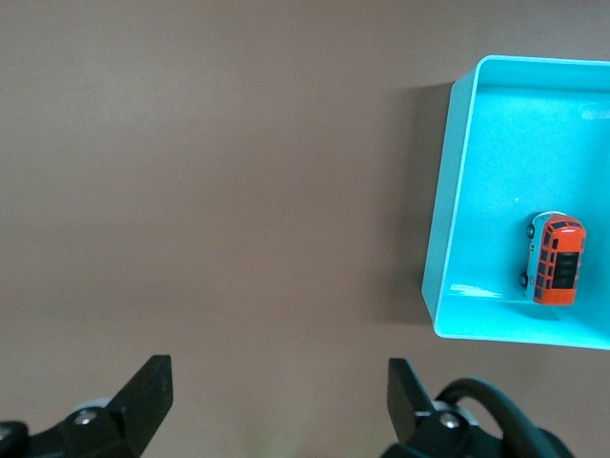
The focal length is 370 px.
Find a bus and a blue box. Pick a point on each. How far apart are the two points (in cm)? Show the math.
Bus: pixel (557, 271), depth ≈ 47.2 cm
Blue box: pixel (510, 142), depth ≈ 48.8 cm
Offset across the image ≈ 17.8 cm
Depth offset = 48.8 - 47.2 = 1.6 cm
Straight-line distance = √(offset across the image² + depth offset²) = √(17.8² + 1.6²) = 17.9 cm
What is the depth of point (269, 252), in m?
0.536
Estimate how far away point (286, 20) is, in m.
0.461
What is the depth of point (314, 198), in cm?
51.5
